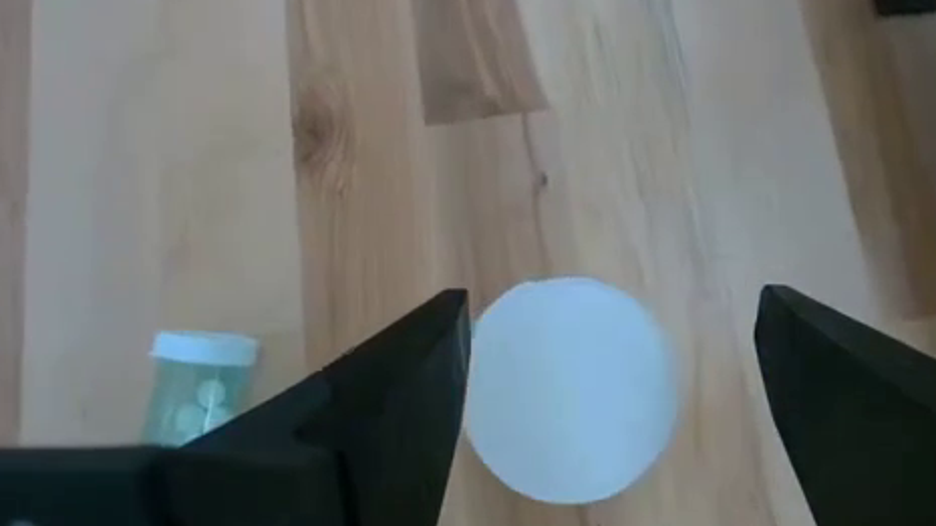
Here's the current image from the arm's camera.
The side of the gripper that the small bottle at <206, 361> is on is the left.
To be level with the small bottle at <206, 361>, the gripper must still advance 2 inches.
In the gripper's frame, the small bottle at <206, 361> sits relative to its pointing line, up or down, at 2 inches down.
